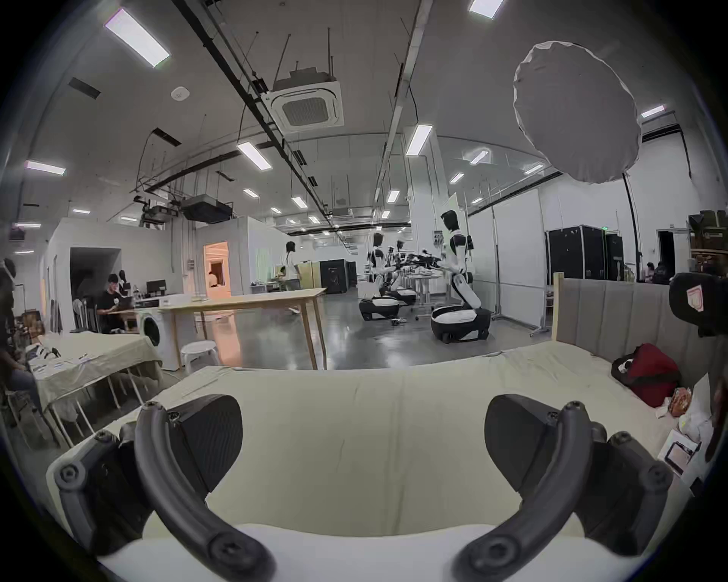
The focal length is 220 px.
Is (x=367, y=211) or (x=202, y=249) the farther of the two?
(x=367, y=211)

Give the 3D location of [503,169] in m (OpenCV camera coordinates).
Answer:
(5.131, -4.530, 6.040)

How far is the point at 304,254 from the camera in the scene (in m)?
7.626

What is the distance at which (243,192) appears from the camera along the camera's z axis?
6.658m

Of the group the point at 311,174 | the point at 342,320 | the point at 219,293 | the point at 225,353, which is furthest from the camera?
the point at 311,174

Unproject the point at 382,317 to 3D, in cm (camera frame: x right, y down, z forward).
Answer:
(31.5, 45.6, 374.1)

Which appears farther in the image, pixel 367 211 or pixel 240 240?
pixel 367 211

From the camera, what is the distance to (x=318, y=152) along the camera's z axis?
19.986 ft

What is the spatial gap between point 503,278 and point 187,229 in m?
8.719

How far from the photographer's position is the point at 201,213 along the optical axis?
500.0 cm

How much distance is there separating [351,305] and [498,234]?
3.870 meters

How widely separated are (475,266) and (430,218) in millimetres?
2421

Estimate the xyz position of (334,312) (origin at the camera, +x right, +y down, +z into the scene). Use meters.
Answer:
(-0.696, 0.486, 4.998)

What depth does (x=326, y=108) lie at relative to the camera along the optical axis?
2269mm

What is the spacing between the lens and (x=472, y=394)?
623mm

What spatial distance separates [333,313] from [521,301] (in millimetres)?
3719

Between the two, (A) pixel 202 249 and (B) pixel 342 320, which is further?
(A) pixel 202 249

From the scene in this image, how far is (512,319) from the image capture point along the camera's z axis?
272.2 centimetres

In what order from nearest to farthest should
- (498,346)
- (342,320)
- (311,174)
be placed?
(498,346)
(342,320)
(311,174)

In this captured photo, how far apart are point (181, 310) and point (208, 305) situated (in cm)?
37.1

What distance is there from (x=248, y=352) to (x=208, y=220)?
5.566 m

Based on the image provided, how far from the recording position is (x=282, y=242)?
7802 millimetres

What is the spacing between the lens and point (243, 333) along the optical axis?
3578 mm
